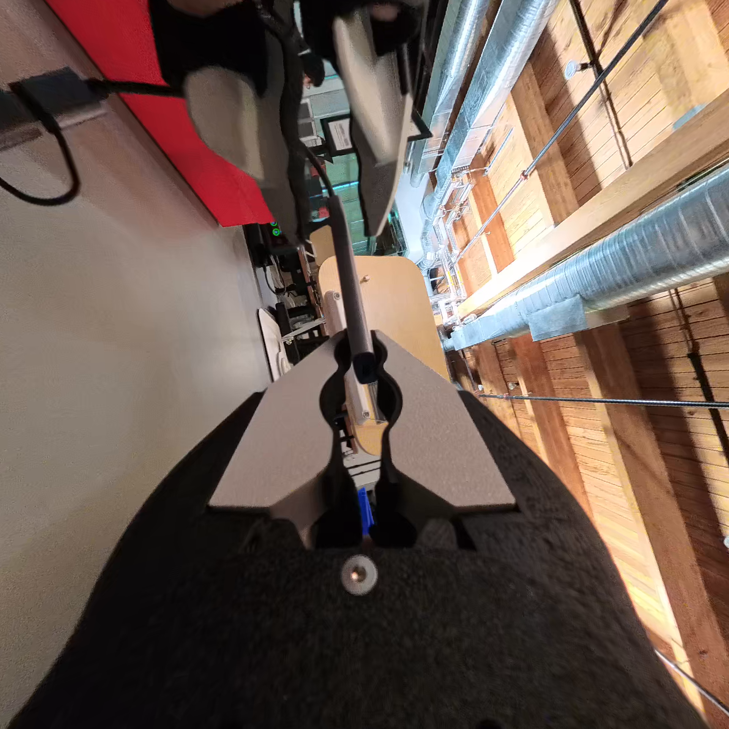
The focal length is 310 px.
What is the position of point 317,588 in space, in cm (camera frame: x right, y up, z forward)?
(-0.7, -3.5, 4.8)

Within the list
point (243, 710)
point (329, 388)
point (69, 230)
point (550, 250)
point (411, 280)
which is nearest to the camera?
point (243, 710)

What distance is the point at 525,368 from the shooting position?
13.847 feet

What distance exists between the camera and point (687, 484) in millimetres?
2745

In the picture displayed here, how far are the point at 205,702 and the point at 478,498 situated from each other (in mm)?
53

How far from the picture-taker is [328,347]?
0.384 feet

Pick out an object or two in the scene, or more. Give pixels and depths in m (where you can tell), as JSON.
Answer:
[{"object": "red bin", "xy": [158, 102]}, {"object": "slim grey hub", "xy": [349, 284], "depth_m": 0.126}, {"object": "wooden chair", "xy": [398, 300], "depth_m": 0.571}, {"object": "black plug", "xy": [55, 98], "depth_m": 0.103}]

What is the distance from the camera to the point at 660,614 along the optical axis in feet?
11.03

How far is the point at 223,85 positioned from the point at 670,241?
229.3 cm

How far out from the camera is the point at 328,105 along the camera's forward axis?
15.578 feet

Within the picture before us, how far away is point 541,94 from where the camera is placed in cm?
315.9

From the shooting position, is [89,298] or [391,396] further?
[89,298]

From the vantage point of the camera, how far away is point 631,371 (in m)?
2.97

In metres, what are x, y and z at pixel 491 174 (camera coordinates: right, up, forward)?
(1.810, 2.714, 4.360)

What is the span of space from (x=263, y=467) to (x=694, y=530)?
14.243 feet

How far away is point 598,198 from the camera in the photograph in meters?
2.25

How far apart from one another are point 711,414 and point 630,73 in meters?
2.70

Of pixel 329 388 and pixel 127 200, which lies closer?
pixel 329 388
